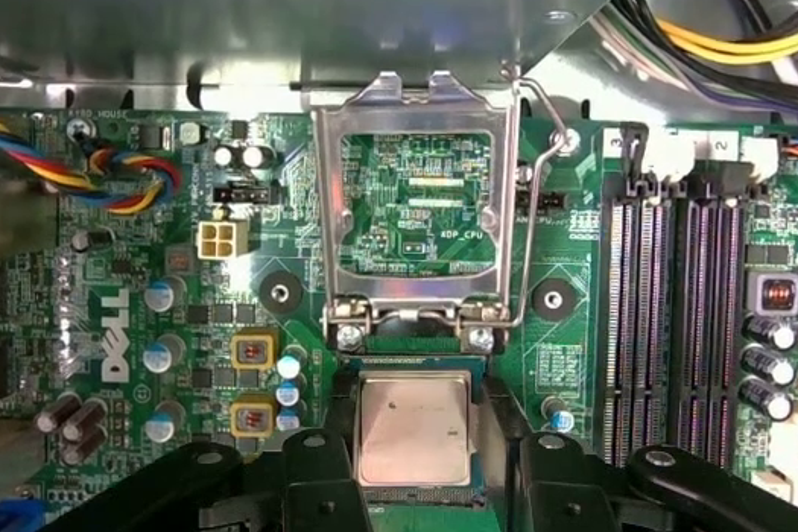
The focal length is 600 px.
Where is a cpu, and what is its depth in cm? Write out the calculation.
Position in the image: (414, 427)
Edges: (414, 371), (414, 487)
Apparent size = 487 - 371 = 116 px
True size ~ 3.2 cm
Depth = focal length * true size / apparent size = 600 * 3.2 / 116 = 16.6 cm
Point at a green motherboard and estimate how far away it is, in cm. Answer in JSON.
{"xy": [123, 289], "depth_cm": 16.8}
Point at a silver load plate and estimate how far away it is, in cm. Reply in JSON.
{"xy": [414, 289], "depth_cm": 16.2}
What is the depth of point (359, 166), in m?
0.165
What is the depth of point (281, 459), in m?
0.106
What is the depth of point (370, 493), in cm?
16.7
